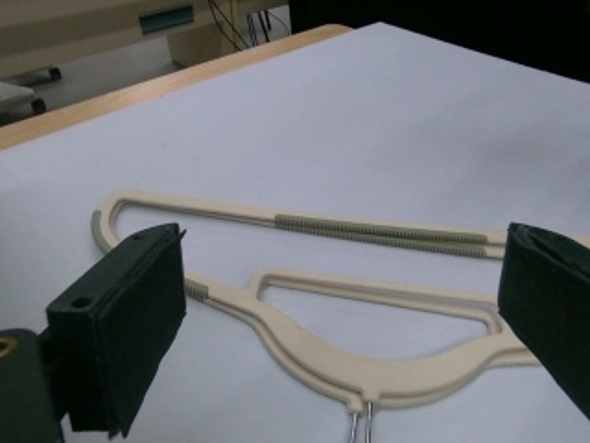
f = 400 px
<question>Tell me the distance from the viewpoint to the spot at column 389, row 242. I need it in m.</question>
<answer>0.284 meters</answer>
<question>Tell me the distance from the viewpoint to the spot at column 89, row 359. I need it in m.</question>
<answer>0.062 meters</answer>
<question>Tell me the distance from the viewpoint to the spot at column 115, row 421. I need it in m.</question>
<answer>0.066 meters</answer>
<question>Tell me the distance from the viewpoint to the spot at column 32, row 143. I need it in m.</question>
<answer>0.387 meters</answer>
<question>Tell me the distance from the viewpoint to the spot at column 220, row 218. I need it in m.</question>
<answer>0.307 meters</answer>
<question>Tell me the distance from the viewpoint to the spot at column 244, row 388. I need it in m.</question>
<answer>0.210 meters</answer>
